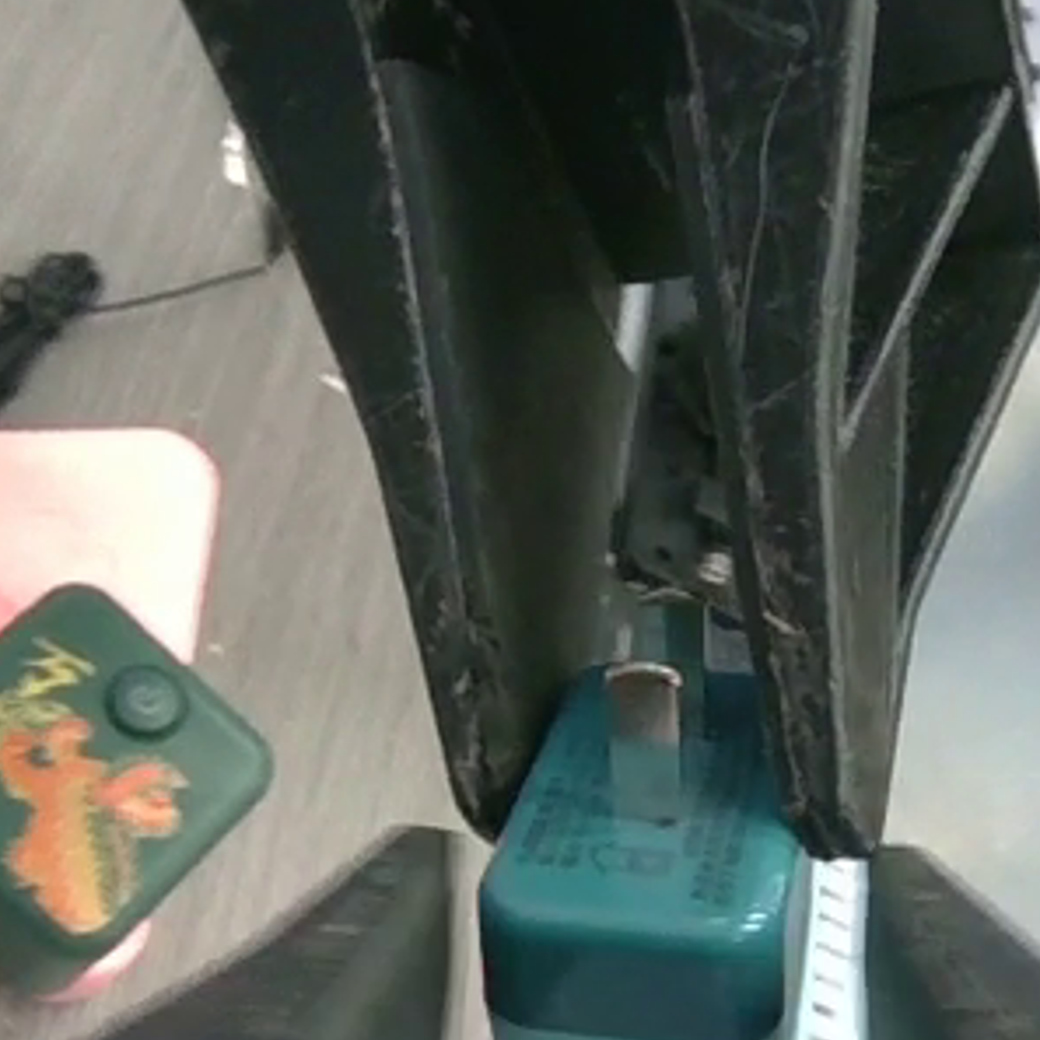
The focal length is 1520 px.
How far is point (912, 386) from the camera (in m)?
0.16
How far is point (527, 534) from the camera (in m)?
0.15
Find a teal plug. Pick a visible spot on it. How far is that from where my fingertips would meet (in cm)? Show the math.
Where the fingertips would meet: at (650, 856), depth ~ 14.9 cm
Teal plug: at (649, 877), depth ~ 12.7 cm
Forward = object depth - fingertip depth = 12.7 - 14.9 = -2.2 cm
Right of the fingertips ~ 0.0 cm
Down from the fingertips ~ -0.1 cm
Distance = sqrt(forward**2 + right**2 + down**2) = sqrt((-2.2)**2 + 0.0**2 + (-0.1)**2) = 2.2 cm
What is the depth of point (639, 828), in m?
0.13
